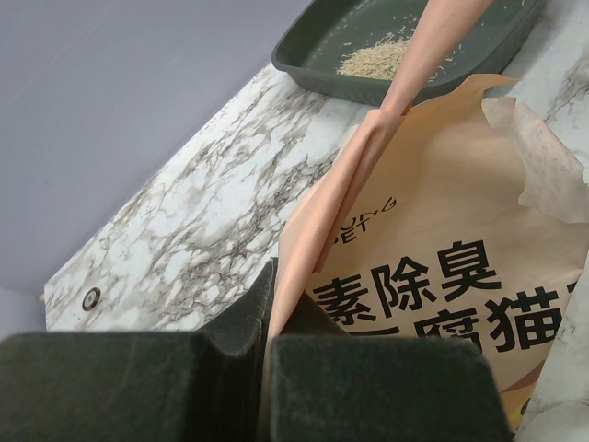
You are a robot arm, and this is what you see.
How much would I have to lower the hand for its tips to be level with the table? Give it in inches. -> 8.5 in
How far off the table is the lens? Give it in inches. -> 13.0 in
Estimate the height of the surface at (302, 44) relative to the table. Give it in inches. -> 1.2 in
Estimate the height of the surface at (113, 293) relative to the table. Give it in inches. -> 0.0 in
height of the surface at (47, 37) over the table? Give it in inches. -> 10.2 in
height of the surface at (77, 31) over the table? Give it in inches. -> 9.5 in
